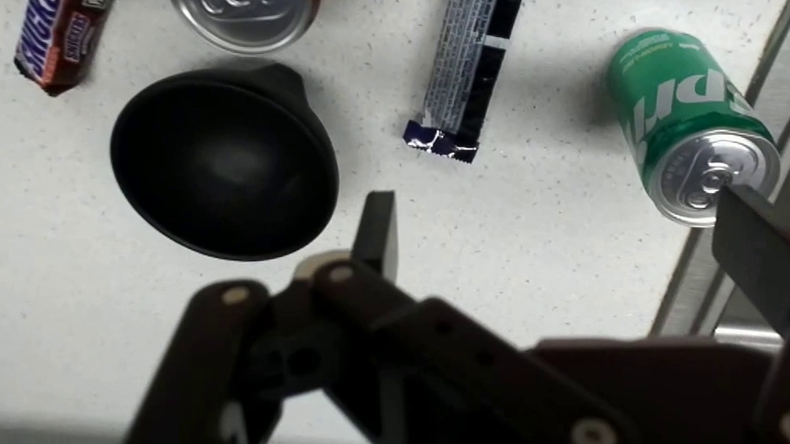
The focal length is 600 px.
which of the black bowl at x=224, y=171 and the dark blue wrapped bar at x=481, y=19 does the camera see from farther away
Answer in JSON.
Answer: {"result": "black bowl"}
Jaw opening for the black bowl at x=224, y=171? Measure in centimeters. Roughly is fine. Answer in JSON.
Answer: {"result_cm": 12}
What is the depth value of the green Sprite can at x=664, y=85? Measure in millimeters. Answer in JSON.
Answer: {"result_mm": 277}
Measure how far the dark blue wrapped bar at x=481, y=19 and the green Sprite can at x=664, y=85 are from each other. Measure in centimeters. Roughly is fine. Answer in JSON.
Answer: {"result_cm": 10}
